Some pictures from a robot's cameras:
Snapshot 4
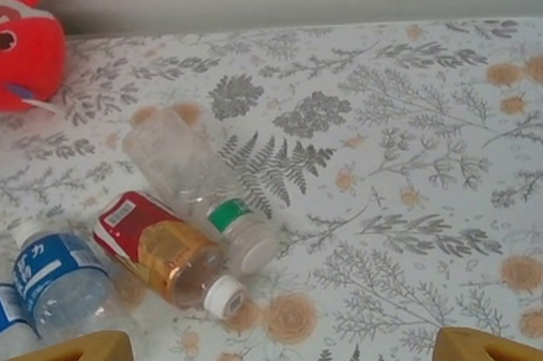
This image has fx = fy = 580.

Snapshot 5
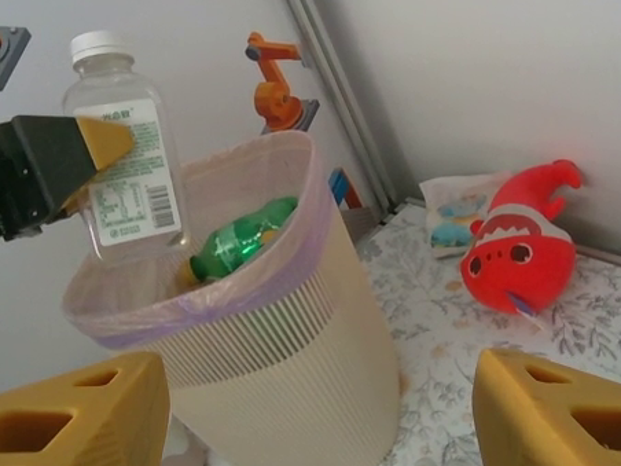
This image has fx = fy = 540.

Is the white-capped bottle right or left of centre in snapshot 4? left
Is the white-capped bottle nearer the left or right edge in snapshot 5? left
